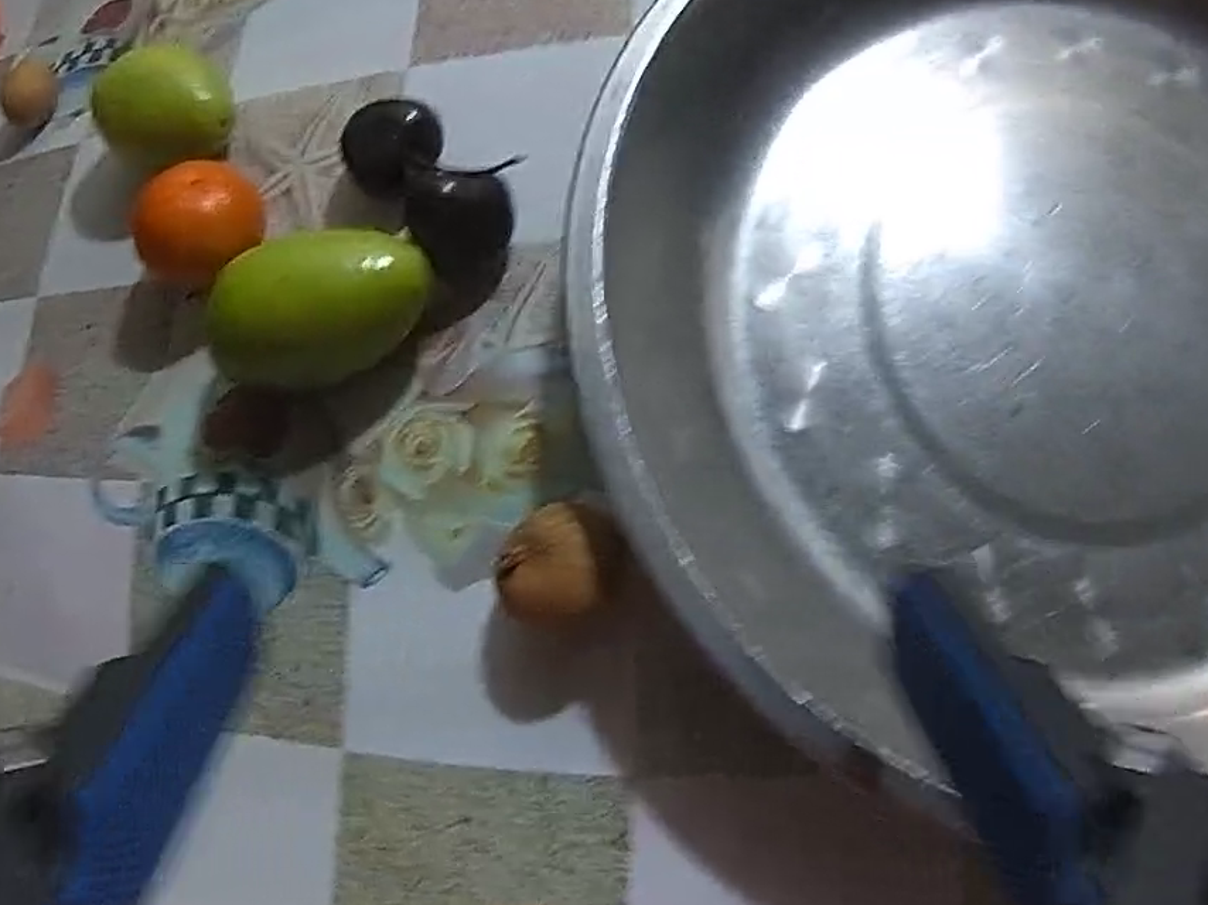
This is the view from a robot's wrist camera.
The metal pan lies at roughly 6.9 inches from the camera.
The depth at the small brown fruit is 6.3 inches.
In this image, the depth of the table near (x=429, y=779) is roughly 6.7 inches.
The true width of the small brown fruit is 0.9 inches.
